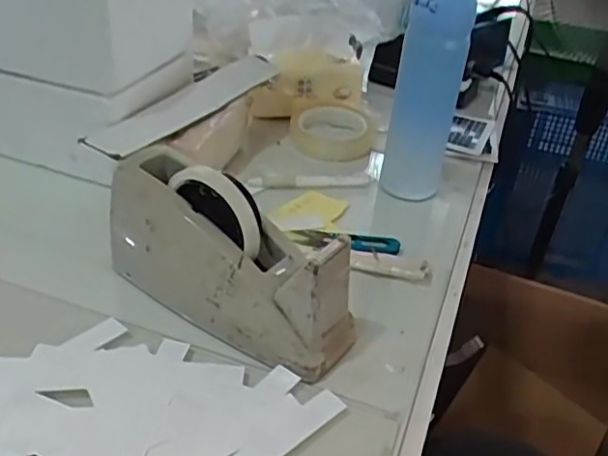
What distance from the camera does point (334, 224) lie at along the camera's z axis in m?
0.65

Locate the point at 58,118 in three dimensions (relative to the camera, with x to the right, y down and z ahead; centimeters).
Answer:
(-24.6, -11.0, 64.2)

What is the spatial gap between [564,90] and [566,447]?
0.94 metres

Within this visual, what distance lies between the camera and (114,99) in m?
0.61

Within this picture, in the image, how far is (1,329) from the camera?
48.4 cm

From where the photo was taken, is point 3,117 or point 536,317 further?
point 536,317

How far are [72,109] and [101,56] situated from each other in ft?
0.20

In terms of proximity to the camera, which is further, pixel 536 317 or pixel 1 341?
pixel 536 317

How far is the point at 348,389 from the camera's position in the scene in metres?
0.46

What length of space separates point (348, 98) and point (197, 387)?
0.48 metres

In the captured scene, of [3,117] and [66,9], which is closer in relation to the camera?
[66,9]

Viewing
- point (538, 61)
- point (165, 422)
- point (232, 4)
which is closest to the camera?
point (165, 422)

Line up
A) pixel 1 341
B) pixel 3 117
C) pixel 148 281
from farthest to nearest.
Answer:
pixel 3 117 → pixel 148 281 → pixel 1 341

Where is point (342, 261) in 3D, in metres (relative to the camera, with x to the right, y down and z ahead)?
(0.028, 0.024, 0.455)

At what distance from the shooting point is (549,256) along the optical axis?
183.1 centimetres

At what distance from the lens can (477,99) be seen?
94.9 centimetres

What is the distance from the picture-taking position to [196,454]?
406 mm

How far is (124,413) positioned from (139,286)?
13.5 cm

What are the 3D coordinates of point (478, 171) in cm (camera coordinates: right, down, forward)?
(21.2, -6.9, 76.1)

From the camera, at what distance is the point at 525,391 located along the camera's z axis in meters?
1.06

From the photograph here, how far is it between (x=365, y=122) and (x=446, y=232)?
0.596 ft

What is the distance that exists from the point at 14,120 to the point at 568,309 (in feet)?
2.63

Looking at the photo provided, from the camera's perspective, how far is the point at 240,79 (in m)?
0.81
